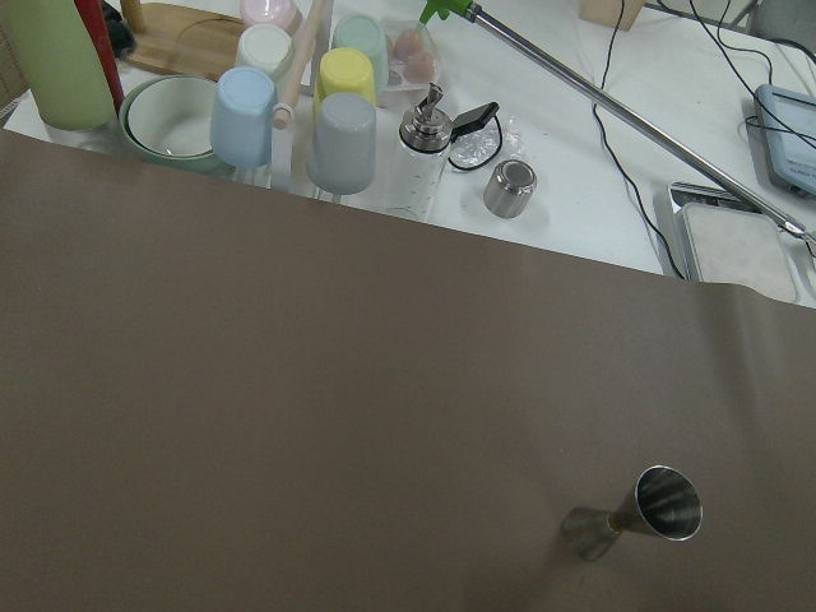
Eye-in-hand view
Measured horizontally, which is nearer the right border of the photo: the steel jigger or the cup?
the steel jigger
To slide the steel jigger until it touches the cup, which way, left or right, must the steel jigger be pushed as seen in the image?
left
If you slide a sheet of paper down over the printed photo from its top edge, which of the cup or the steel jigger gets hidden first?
the cup
